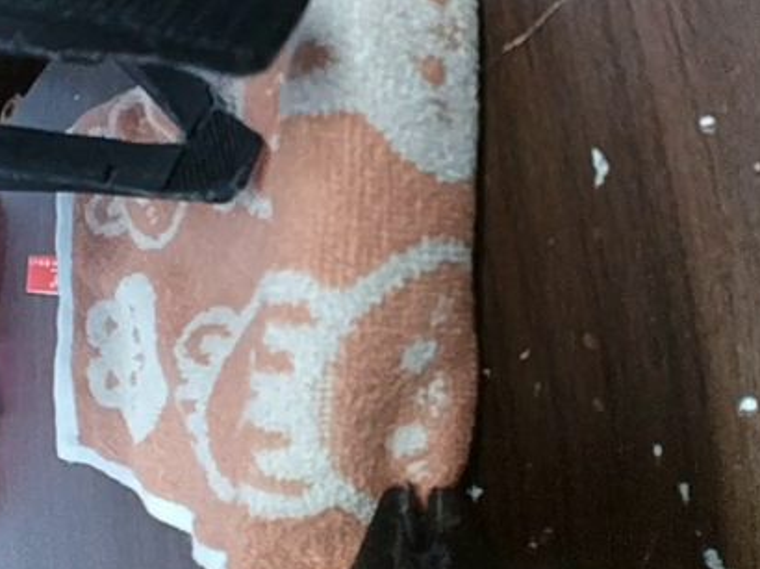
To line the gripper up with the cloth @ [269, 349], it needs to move 2 cm left.
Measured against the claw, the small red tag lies left.
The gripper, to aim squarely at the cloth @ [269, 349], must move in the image up.
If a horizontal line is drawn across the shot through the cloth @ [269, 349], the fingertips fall below it.
